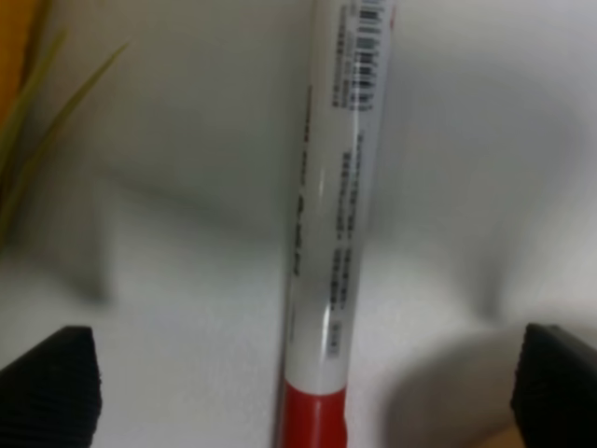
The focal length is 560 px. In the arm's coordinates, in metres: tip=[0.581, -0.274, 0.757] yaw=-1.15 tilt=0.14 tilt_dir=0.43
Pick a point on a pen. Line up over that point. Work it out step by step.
Pen: pixel (331, 234)
Spot straight below the gripper: (317, 348)
Error right in the picture ≈ 0.003 m
Error up in the picture ≈ 0.028 m
Picture right, in the arm's axes = (cos(yaw), sin(yaw)) = (cos(-1.15), sin(-1.15)) = (0.408, -0.913)
Picture up, in the arm's axes = (-sin(yaw), cos(yaw)) = (0.913, 0.408)
Move = error right × picture right + error up × picture up = 0.003 × (0.408, -0.913) + 0.028 × (0.913, 0.408) = (0.027, 0.009) m
New position = tip + move = (0.581, -0.274) + (0.027, 0.009) = (0.608, -0.265) m
Distance to move = √(0.027² + 0.009²) = 0.028 m
Already lined up (within 0.02 m)? 0.028 ≥ 0.02, so no
